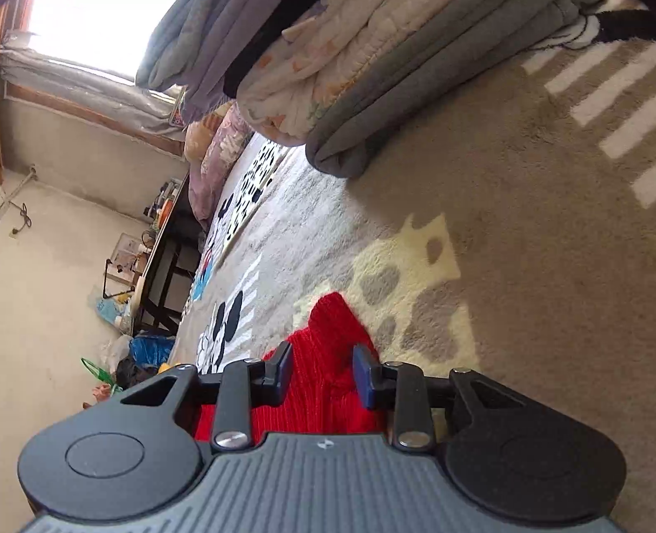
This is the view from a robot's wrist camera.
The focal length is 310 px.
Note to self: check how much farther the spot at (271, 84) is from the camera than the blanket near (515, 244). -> 7.8 cm farther.
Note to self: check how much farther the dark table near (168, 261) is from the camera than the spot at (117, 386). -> 91.2 cm farther.
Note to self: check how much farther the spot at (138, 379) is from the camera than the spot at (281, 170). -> 70.5 cm farther.
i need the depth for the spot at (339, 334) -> That's 15.7 cm.
